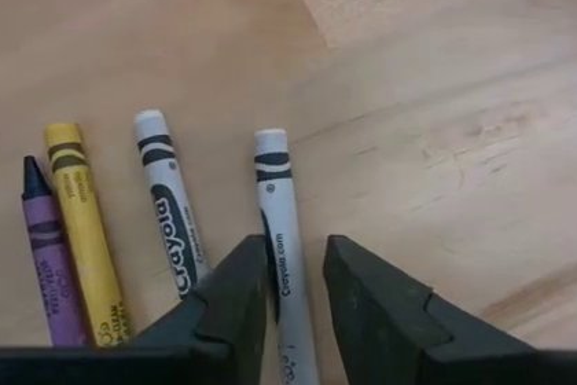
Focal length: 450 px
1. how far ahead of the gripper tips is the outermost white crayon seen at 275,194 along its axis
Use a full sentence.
In the pointing direction, the distance still to close between the jaws and the outermost white crayon seen at 275,194 is 0.005 m.
